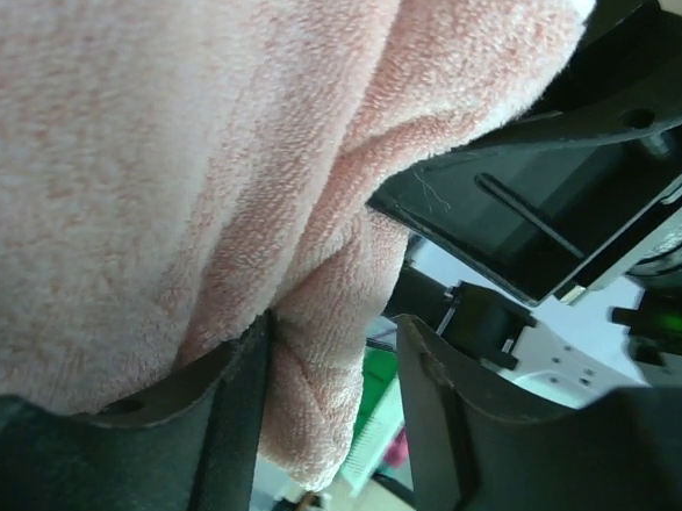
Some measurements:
Need to know if the surface at (84, 81) is further from the camera than the surface at (590, 216). True or false? -> false
I want to know how far the surface at (210, 355) is from the camera. Report lengths in mm. -> Close to 99 millimeters.
For this image, determine the depth of the surface at (112, 29). Report lengths in mm. -> Looks like 68 millimeters.
What distance separates the surface at (452, 368) from the camera, in mm? -> Its depth is about 92 millimeters.
Estimate the distance between the camera and the surface at (341, 159). Report lengths in mm. -> Somewhere near 121 millimeters.
quick q: the surface at (436, 340) under 80 millimeters from the cam? True or false? -> false
